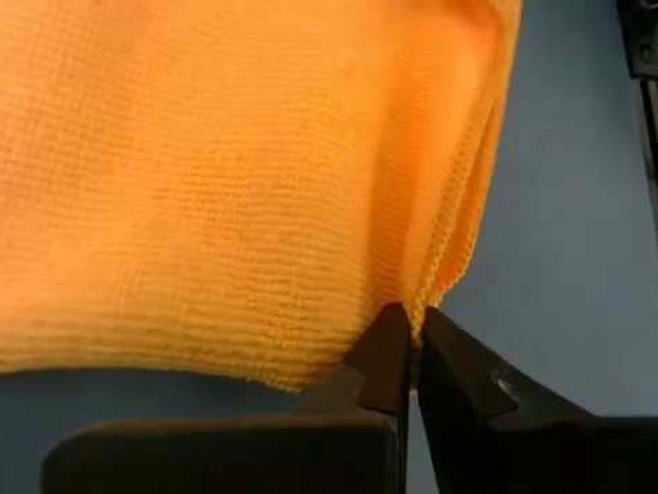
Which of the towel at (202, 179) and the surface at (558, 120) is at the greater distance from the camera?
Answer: the surface at (558, 120)
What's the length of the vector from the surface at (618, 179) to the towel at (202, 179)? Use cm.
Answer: 17.4 centimeters
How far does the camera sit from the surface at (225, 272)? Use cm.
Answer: 9.7 centimeters
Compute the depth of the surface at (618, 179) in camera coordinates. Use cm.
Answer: 18.1 centimeters
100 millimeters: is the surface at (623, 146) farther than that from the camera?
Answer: yes
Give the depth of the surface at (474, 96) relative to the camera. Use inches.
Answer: 5.1 inches
